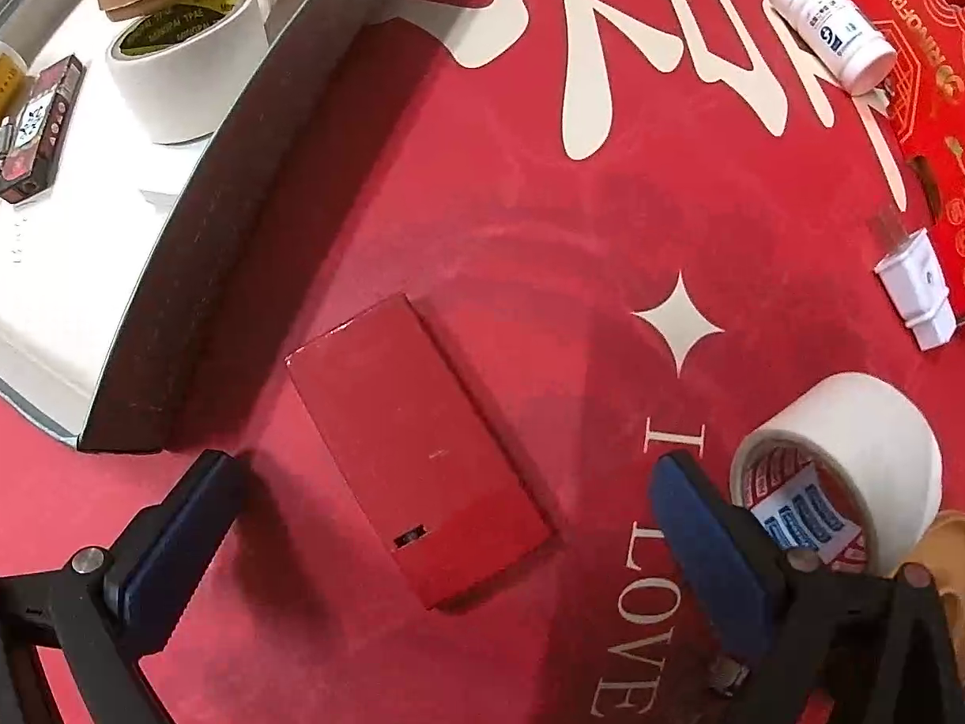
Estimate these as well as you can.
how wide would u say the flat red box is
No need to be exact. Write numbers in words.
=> Three centimetres.
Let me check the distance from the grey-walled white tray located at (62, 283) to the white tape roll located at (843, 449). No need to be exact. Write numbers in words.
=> Twenty-one centimetres.
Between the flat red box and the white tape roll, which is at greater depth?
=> The flat red box.
